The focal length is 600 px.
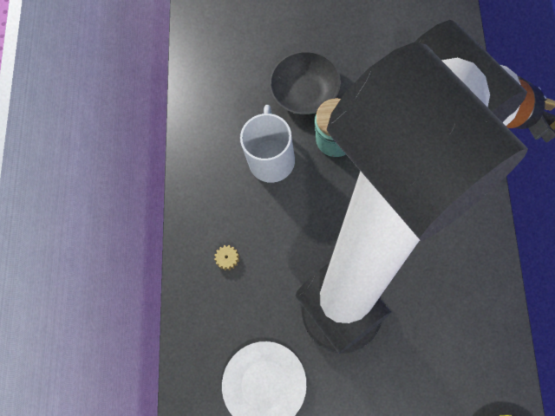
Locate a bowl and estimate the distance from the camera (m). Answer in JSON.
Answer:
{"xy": [304, 81], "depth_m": 1.183}

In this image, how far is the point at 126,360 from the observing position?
1391 millimetres

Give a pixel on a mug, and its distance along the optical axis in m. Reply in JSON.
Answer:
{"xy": [268, 144], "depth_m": 1.148}

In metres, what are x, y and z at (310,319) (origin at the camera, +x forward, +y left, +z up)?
(1.008, -0.055, -0.186)

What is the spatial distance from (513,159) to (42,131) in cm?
83.8

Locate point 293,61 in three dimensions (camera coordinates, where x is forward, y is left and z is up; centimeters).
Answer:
(117.5, -3.2, 28.6)

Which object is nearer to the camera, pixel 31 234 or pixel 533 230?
pixel 31 234

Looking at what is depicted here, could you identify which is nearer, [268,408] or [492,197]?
[268,408]

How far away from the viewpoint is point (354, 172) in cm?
111.9

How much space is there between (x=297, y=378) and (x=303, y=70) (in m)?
0.582

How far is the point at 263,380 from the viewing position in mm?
1014

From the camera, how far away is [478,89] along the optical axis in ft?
1.776

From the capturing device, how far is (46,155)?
1.049m

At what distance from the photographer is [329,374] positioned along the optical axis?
3.316 feet

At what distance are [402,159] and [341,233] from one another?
0.248 metres

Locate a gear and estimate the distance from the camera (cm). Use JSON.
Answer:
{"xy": [225, 261], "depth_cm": 107.1}

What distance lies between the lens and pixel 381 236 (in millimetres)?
554

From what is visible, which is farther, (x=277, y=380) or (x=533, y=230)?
(x=533, y=230)

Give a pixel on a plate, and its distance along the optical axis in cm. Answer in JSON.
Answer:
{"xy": [264, 381], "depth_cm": 101.3}

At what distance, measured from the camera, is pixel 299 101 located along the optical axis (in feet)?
3.839

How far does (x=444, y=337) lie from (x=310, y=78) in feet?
1.800
